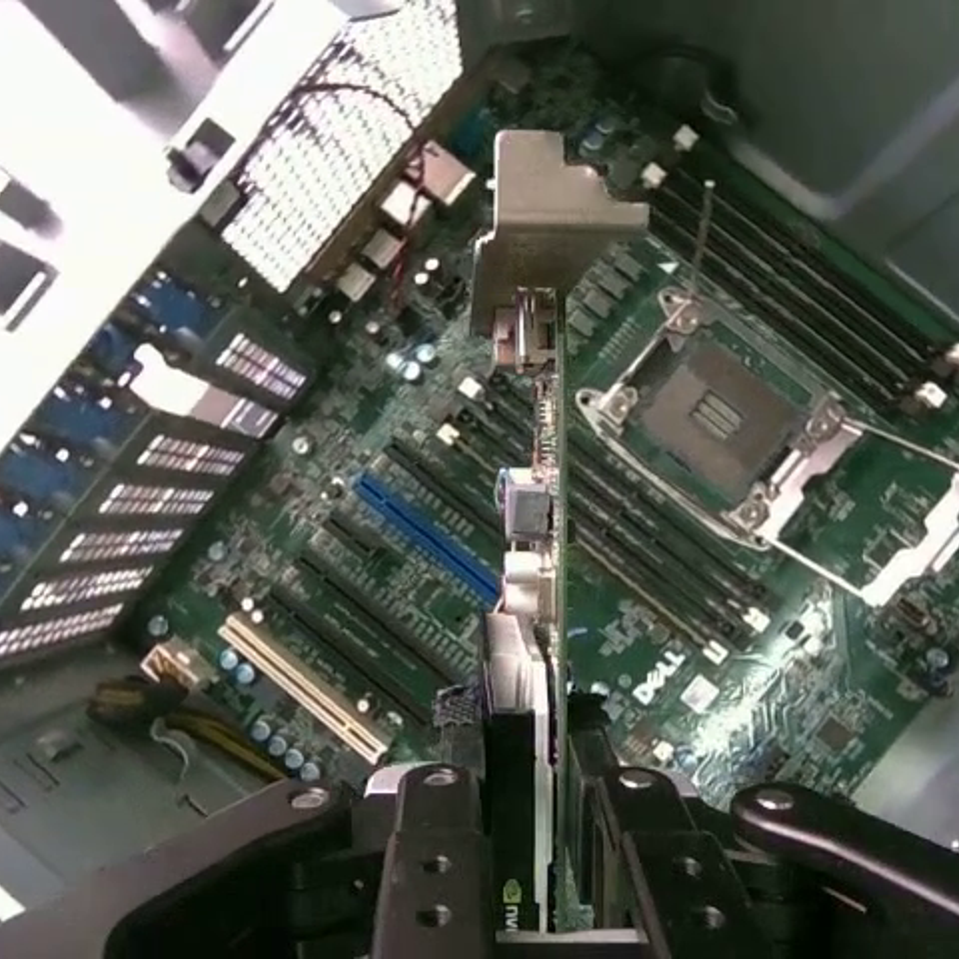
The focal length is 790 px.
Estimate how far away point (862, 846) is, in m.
0.091
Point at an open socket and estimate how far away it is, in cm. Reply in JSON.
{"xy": [718, 408], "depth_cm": 32.9}
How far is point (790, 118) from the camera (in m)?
0.294
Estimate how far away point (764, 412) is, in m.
0.327
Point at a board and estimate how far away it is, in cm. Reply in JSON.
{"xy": [802, 662], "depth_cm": 32.5}
